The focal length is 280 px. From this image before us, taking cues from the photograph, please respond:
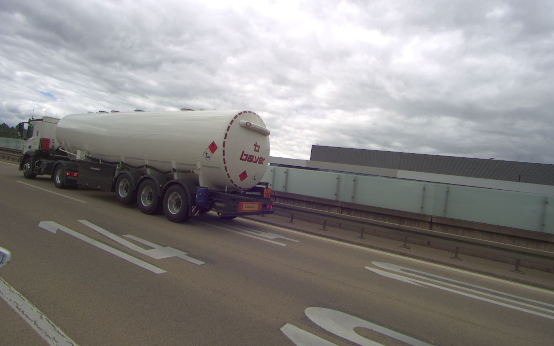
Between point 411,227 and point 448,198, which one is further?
point 448,198

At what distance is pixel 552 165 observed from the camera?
55.2m

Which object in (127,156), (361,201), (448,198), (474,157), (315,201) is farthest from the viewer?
(474,157)

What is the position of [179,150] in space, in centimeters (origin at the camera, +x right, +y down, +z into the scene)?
(-288, -86, 825)

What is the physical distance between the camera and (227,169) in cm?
743

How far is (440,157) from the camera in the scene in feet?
207

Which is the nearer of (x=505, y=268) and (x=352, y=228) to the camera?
(x=505, y=268)

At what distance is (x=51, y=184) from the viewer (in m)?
13.1

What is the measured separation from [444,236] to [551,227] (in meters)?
2.88

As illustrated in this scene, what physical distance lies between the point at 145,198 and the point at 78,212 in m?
1.75

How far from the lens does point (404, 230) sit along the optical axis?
8427mm

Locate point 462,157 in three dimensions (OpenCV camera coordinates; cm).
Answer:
(3959, -474, 6136)

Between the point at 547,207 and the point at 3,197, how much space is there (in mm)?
15461

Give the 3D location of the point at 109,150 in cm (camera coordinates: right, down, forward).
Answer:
(-605, -105, 1019)

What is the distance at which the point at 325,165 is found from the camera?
65.5 metres

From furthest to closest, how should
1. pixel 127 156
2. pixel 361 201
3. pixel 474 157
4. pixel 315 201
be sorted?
1. pixel 474 157
2. pixel 315 201
3. pixel 361 201
4. pixel 127 156

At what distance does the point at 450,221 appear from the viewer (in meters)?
8.83

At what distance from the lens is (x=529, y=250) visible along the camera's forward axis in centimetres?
689

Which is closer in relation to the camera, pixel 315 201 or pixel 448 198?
pixel 448 198

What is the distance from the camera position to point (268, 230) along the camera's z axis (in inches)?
350

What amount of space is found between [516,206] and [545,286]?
2528mm

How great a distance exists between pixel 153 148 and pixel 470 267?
9.33m

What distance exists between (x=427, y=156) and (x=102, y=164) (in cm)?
6694
